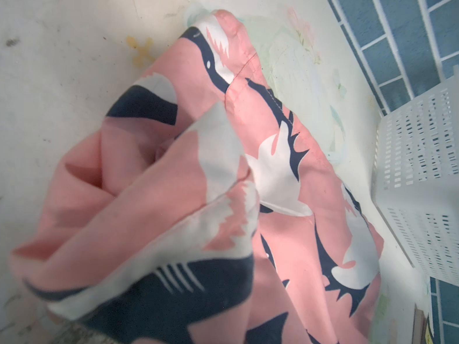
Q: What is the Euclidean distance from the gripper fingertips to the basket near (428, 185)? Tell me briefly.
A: 34.7 centimeters away.
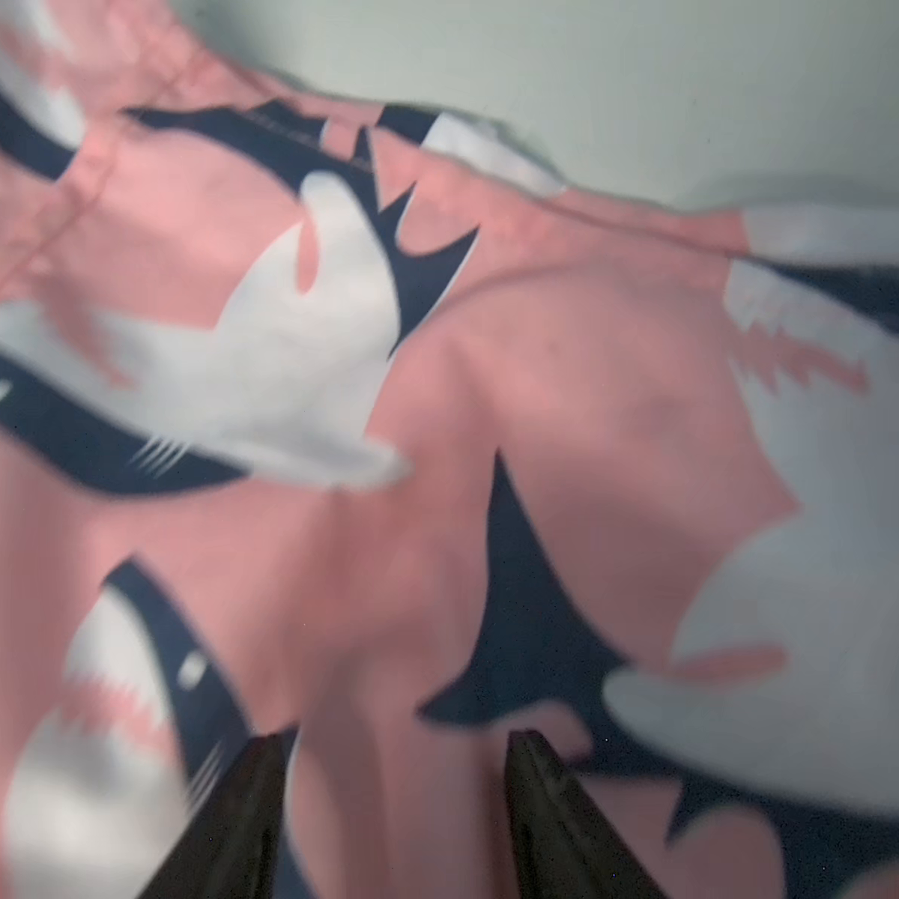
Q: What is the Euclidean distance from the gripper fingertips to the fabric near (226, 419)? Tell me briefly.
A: 7.7 centimeters away.
